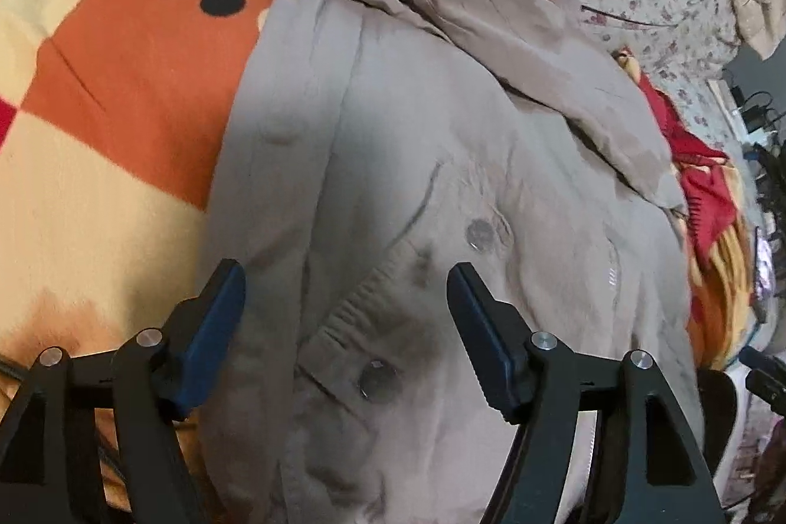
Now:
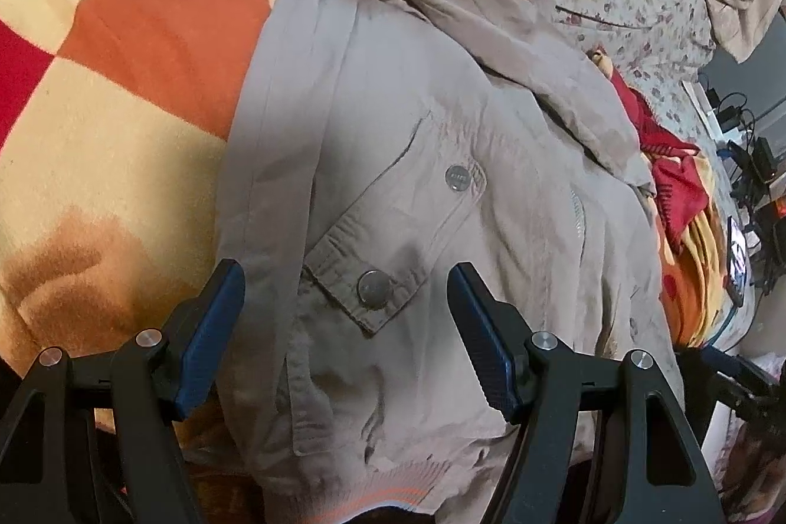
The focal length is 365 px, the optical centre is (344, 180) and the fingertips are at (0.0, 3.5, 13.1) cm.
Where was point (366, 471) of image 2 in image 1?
out of view
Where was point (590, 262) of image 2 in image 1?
[621, 319]
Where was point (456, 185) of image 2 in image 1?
[478, 244]
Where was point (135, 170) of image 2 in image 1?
[108, 247]
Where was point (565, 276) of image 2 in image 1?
[596, 346]
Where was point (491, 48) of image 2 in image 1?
[517, 67]
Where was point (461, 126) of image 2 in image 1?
[486, 172]
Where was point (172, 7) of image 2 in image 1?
[147, 38]
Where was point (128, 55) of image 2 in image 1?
[96, 103]
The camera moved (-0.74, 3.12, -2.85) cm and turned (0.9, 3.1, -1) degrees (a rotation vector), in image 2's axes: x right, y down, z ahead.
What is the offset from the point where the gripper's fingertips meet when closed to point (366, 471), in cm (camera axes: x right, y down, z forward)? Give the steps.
In image 1: out of view, so can't triangulate
Depth by eye ≈ 12.7 cm
Right of the camera ≈ 1.0 cm
Down from the camera ≈ 13.3 cm
From the fingertips = (right, down, depth) − fingertips = (1.0, 13.3, 12.7) − (0.0, 3.5, 13.1) = (1.0, 9.8, -0.4) cm
Between the fingers? no
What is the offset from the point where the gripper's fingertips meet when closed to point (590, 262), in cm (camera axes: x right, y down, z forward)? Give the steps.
In image 1: (621, 319)
Lens distortion: too large to triangulate
Depth by eye ≈ 18.3 cm
Right of the camera ≈ 15.1 cm
Down from the camera ≈ 5.0 cm
From the fingertips = (right, down, depth) − fingertips = (15.1, 5.0, 18.3) − (0.0, 3.5, 13.1) = (15.1, 1.5, 5.2) cm
Between the fingers? no
